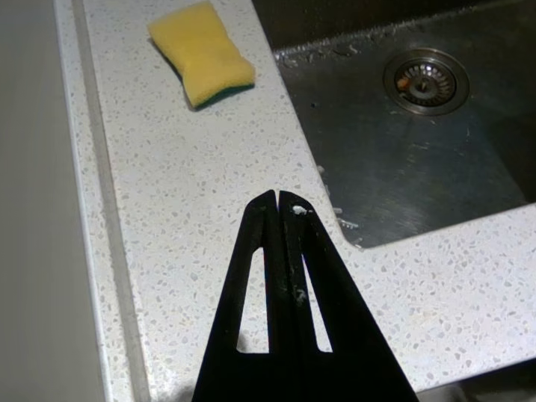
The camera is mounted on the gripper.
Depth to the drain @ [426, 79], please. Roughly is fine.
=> 69 centimetres
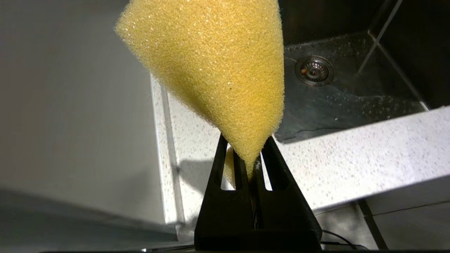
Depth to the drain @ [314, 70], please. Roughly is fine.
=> 70 centimetres
